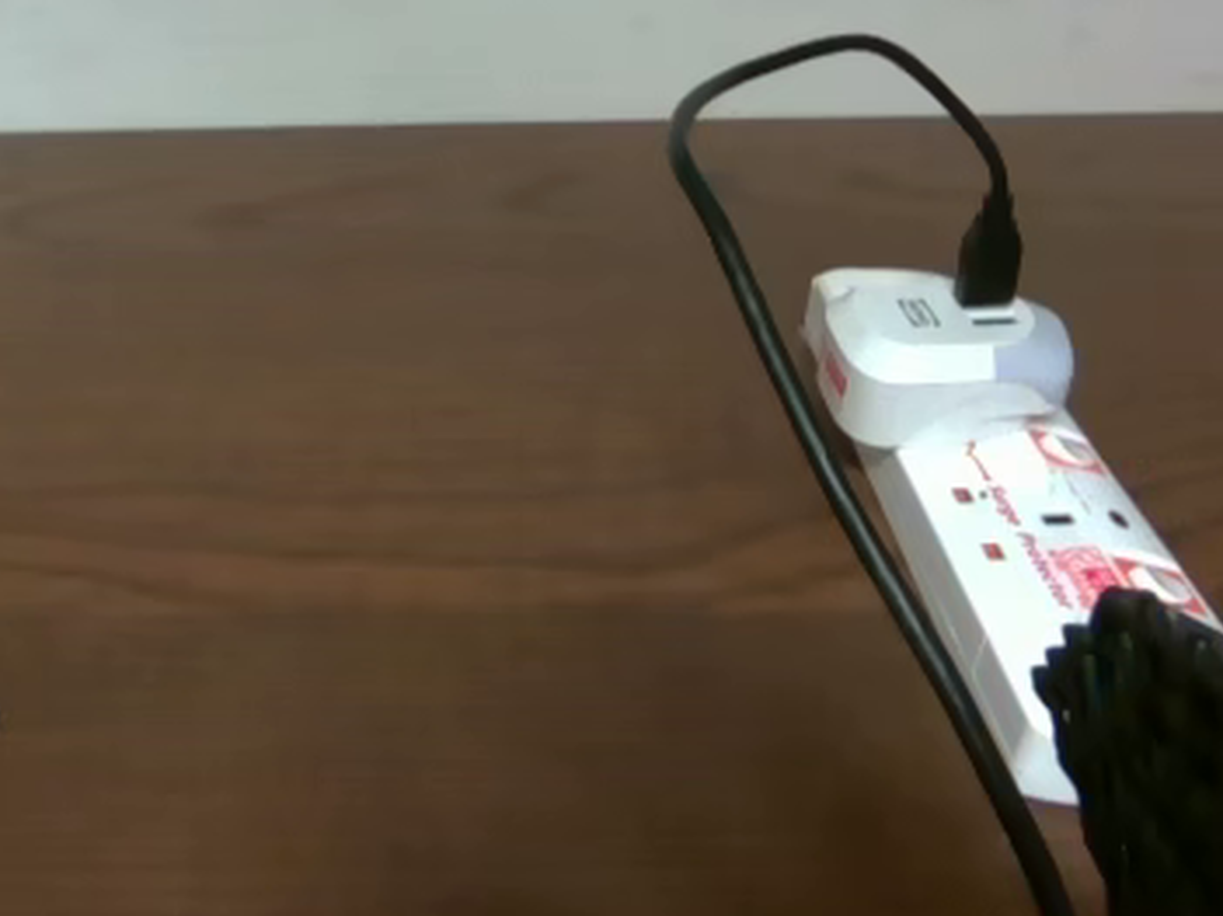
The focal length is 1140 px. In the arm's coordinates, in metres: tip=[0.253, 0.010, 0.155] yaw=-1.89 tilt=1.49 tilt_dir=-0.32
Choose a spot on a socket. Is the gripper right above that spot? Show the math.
Socket: pixel (1012, 499)
Going straight down, the gripper lands: below the image
Offset right in the image: about 0.144 m
Offset up in the image: about 0.185 m
Image right, in the arm's axes = (cos(yaw), sin(yaw)) = (cos(-1.89), sin(-1.89)) = (-0.314, -0.949)
Image up, in the arm's axes = (-sin(yaw), cos(yaw)) = (0.949, -0.314)
Move = offset right * image right + offset up * image up = 0.144 * (-0.314, -0.949) + 0.185 * (0.949, -0.314) = (0.130, -0.195) m
New position = tip + move = (0.253, 0.010) + (0.130, -0.195) = (0.383, -0.185) m
Length of the move = sqrt(0.130^2 + (-0.195)^2) = 0.234 m
Lined up (within 0.02 m)? 0.234 >= 0.02, so no
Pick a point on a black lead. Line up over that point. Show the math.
Black lead: pixel (991, 252)
Going straight down, the gripper lands: below the image
Offset right in the image: about 0.151 m
Offset up in the image: about 0.239 m
Image right, in the arm's axes = (cos(yaw), sin(yaw)) = (cos(-1.89), sin(-1.89)) = (-0.314, -0.949)
Image up, in the arm's axes = (-sin(yaw), cos(yaw)) = (0.949, -0.314)
Move = offset right * image right + offset up * image up = 0.151 * (-0.314, -0.949) + 0.239 * (0.949, -0.314) = (0.179, -0.218) m
New position = tip + move = (0.253, 0.010) + (0.179, -0.218) = (0.432, -0.208) m
Length of the move = sqrt(0.179^2 + (-0.218)^2) = 0.282 m
Lined up already (within 0.02 m)? 0.282 >= 0.02, so no
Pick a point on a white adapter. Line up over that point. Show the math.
White adapter: pixel (928, 343)
Going straight down, the gripper lands: below the image
Offset right in the image: about 0.129 m
Offset up in the image: about 0.222 m
Image right, in the arm's axes = (cos(yaw), sin(yaw)) = (cos(-1.89), sin(-1.89)) = (-0.314, -0.949)
Image up, in the arm's axes = (-sin(yaw), cos(yaw)) = (0.949, -0.314)
Move = offset right * image right + offset up * image up = 0.129 * (-0.314, -0.949) + 0.222 * (0.949, -0.314) = (0.170, -0.192) m
New position = tip + move = (0.253, 0.010) + (0.170, -0.192) = (0.423, -0.182) m
Length of the move = sqrt(0.170^2 + (-0.192)^2) = 0.256 m
Lined up already (within 0.02 m)? 0.256 >= 0.02, so no
